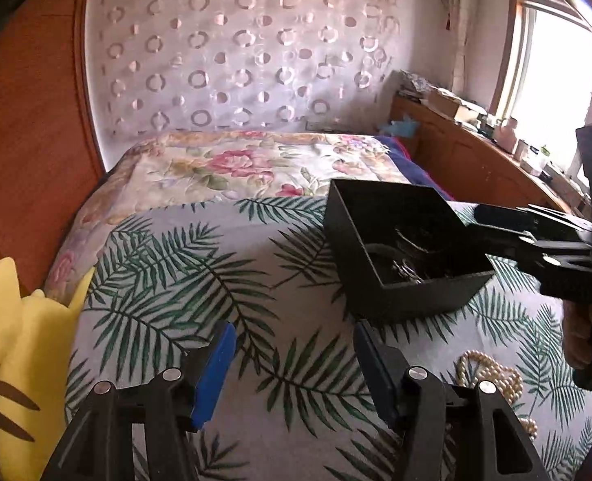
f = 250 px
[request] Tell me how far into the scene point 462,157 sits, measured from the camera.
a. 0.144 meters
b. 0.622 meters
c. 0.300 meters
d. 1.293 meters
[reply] d
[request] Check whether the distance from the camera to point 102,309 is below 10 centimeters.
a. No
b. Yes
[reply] a
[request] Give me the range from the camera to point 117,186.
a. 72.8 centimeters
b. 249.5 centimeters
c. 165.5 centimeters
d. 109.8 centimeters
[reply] a
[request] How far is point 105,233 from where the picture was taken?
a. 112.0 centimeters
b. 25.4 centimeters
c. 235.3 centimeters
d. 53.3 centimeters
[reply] d
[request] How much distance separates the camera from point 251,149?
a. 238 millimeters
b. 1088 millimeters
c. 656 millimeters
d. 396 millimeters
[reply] b
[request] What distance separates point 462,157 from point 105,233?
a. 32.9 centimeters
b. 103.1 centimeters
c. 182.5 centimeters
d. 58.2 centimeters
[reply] c
